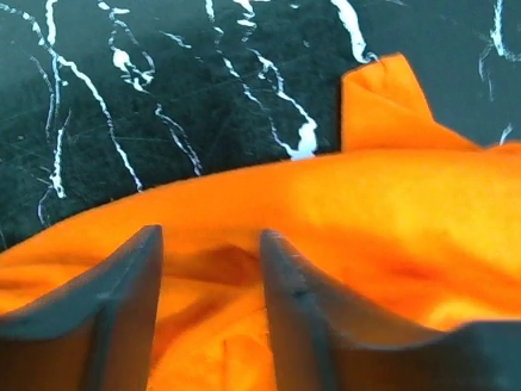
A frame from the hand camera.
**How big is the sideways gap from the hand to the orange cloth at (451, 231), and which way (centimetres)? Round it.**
8 centimeters right, approximately.

